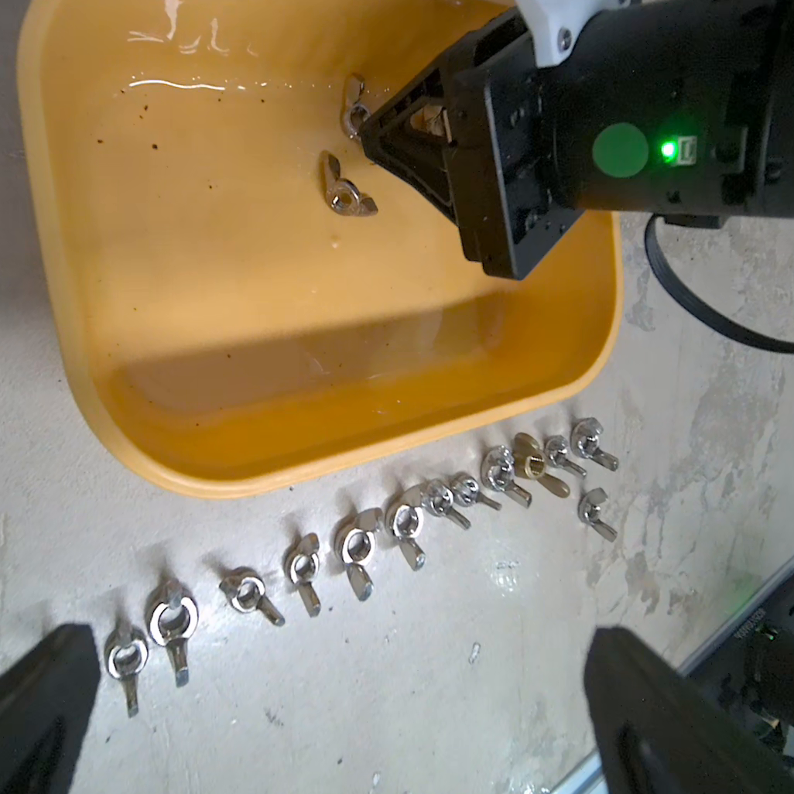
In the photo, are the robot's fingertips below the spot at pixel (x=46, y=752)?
no

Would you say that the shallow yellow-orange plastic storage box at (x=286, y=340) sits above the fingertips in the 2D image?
yes

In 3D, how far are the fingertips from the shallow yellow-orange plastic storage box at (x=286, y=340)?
157 millimeters

